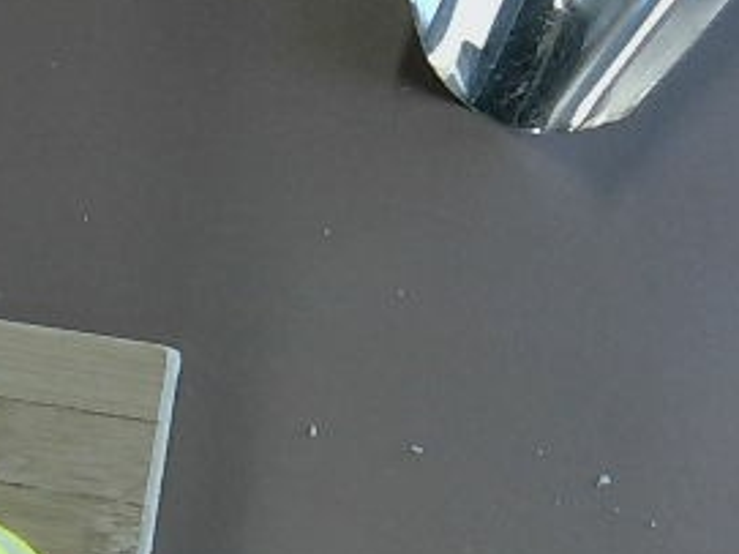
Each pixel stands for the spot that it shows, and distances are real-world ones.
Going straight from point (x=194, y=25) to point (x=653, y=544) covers 19 centimetres.
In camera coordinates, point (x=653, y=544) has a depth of 35 centimetres.
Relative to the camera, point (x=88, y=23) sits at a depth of 36 centimetres.
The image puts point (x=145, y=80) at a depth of 36 centimetres.
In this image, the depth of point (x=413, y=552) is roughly 35 centimetres.
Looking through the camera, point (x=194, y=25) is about 36 centimetres away.
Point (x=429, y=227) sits 35 centimetres from the camera.
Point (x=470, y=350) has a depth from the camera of 35 centimetres.
